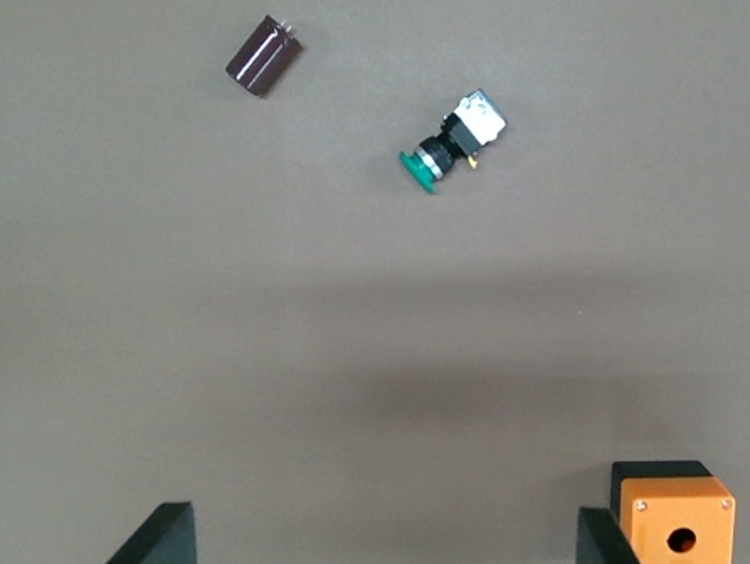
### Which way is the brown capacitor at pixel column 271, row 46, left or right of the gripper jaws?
Left.

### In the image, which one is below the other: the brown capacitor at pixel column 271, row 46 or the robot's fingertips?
The robot's fingertips.

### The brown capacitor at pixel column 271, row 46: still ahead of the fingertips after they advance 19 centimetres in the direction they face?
Yes.

